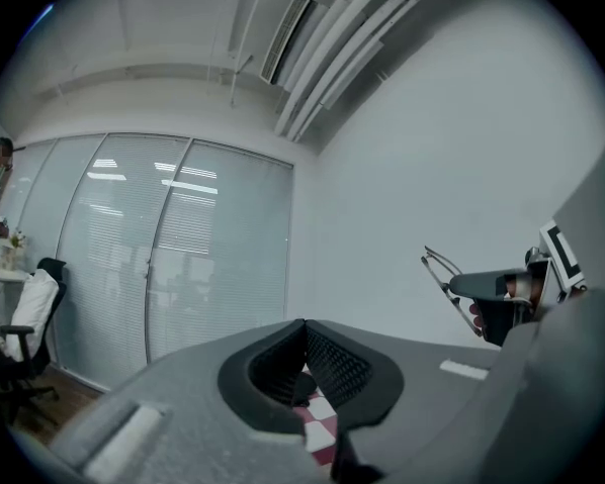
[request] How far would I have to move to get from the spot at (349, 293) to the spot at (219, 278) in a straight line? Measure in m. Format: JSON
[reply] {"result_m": 0.936}
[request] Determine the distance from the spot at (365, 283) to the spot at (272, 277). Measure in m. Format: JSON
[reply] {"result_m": 0.717}
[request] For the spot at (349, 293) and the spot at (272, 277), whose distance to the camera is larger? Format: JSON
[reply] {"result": "spot at (272, 277)"}
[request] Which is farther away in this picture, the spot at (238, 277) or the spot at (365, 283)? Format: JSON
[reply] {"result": "spot at (238, 277)"}
